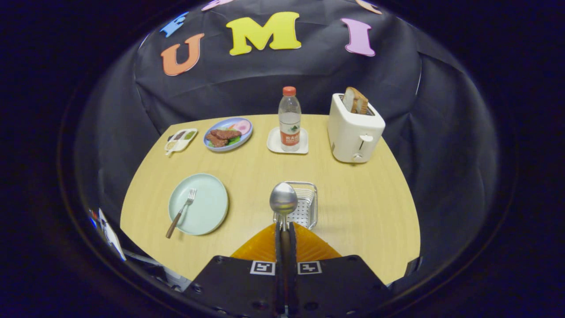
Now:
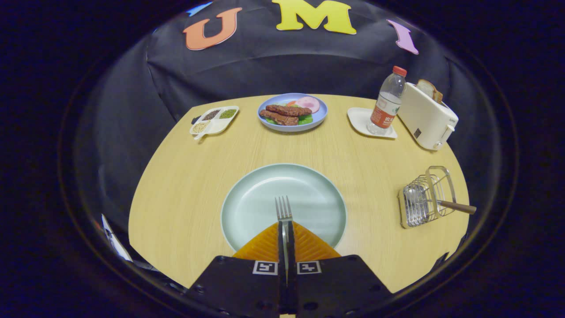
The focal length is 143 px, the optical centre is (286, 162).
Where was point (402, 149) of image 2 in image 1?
[309, 164]
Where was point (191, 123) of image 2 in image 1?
[167, 140]
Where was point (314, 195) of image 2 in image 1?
[216, 196]
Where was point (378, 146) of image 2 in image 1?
[283, 162]
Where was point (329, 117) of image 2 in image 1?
[252, 137]
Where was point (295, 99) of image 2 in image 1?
[235, 122]
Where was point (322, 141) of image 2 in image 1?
[238, 159]
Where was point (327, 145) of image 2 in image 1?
[240, 162]
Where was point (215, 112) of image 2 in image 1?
[182, 133]
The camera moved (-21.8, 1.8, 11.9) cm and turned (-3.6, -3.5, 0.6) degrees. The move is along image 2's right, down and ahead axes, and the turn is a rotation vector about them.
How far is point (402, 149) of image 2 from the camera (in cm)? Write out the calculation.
Same point in image 1: (309, 164)
Lens distortion: too large to triangulate
Estimated depth ~ 29.1 cm
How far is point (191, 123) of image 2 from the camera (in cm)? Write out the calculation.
Same point in image 1: (167, 140)
Lens distortion: too large to triangulate
Estimated depth ~ 45.7 cm
